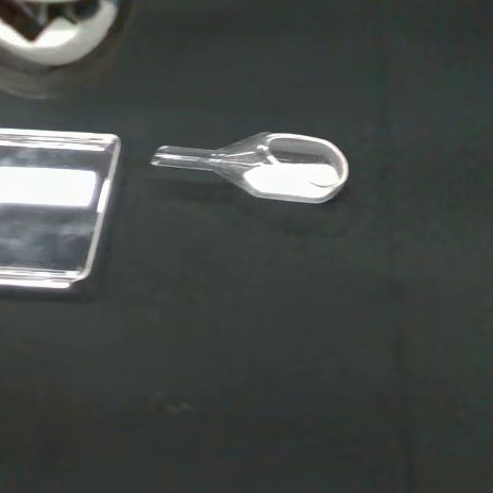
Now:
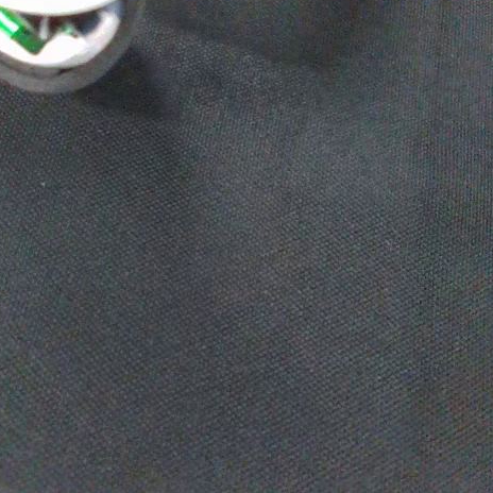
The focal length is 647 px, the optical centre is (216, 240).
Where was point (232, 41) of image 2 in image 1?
[307, 231]
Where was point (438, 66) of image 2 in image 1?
[391, 226]
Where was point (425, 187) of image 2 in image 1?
[392, 274]
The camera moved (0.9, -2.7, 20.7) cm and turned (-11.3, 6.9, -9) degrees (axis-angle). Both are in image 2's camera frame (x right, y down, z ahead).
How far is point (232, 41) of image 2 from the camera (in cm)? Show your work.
Same point in image 1: (307, 231)
Lens distortion: small
Corrected for the turn = (307, 231) rotated by (11.3, -6.9, 9) degrees = (240, 111)
Shift in y = 111 - 41 = 70 px
Pixels from centre = 111 - 240 = -129 px
Depth = (focal length · move down - pixels from centre · move ahead) / shift = (647 · (-2.7) - (-129) · 20.7) / 70 = (-1746.9 - (-2670.3)) / 70 = 923.4 / 70 = 13.2 cm
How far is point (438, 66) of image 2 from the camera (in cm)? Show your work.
Same point in image 1: (391, 226)
Lens distortion: small
Corrected for the turn = (391, 226) rotated by (11.3, -6.9, 9) degrees = (322, 120)
Shift in x = 322 - 438 = -116 px
Pixels from centre = 322 - 216 = 106 px
Depth = (focal length · move right - pixels from centre · move ahead) / shift = (647 · 0.9 - 106 · 20.7) / (-116) = (582.3 - 2194.2) / (-116) = -1611.9 / (-116) = 13.9 cm
